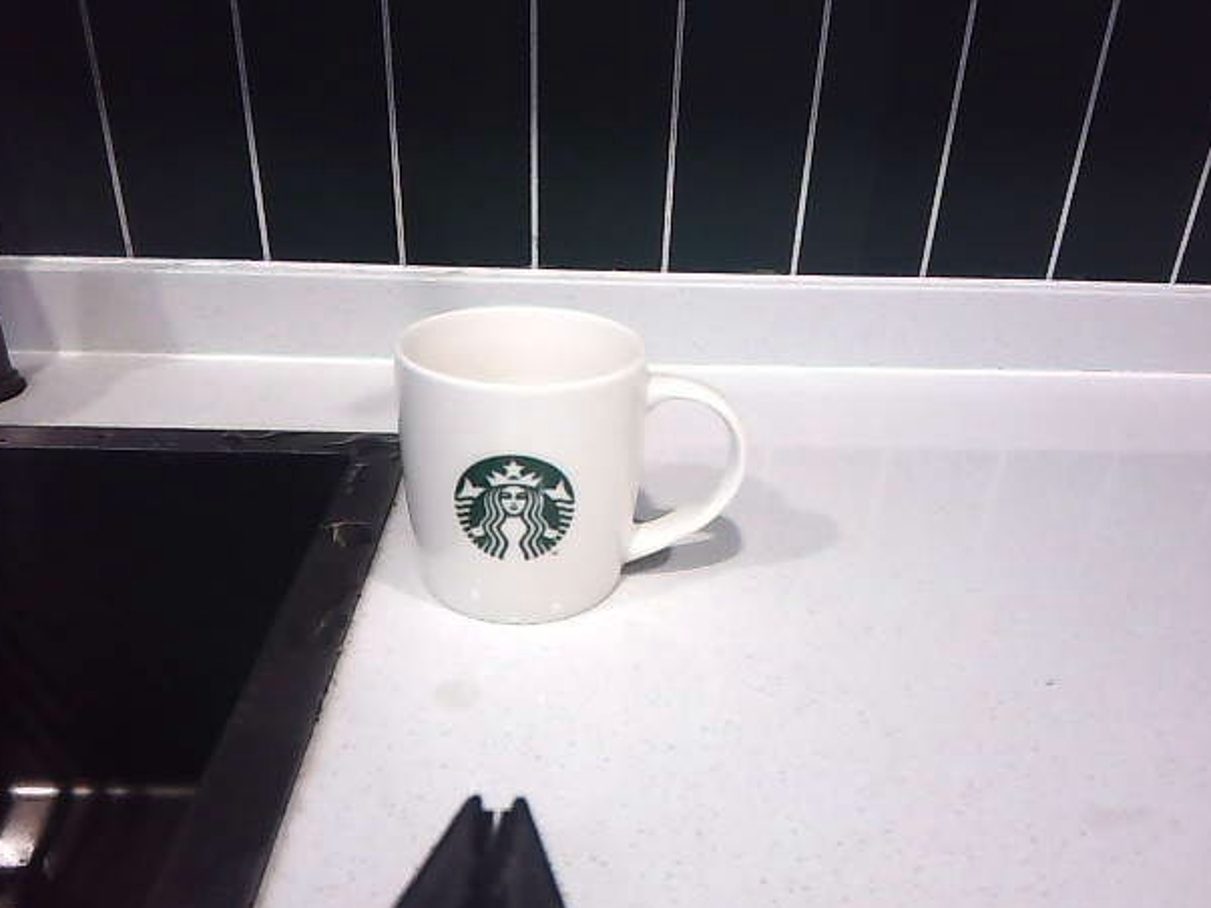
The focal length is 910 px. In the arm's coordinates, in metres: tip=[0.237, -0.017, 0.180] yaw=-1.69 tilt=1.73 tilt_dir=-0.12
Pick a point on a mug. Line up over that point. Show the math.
Mug: at (525, 465)
Going straight down, the gripper lands: below the picture
Offset right in the picture ≈ -0.014 m
Offset up in the picture ≈ 0.192 m
Picture right, in the arm's axes = (cos(yaw), sin(yaw)) = (cos(-1.69), sin(-1.69)) = (-0.119, -0.993)
Picture up, in the arm's axes = (-sin(yaw), cos(yaw)) = (0.993, -0.119)
Move = offset right × picture right + offset up × picture up = -0.014 × (-0.119, -0.993) + 0.192 × (0.993, -0.119) = (0.192, -0.009) m
Goal = tip + move = (0.237, -0.017) + (0.192, -0.009) = (0.429, -0.026) m
Distance to move = √(0.192² + (-0.009)²) = 0.192 m
Already lined up (within 0.02 m)? 0.192 ≥ 0.02, so no
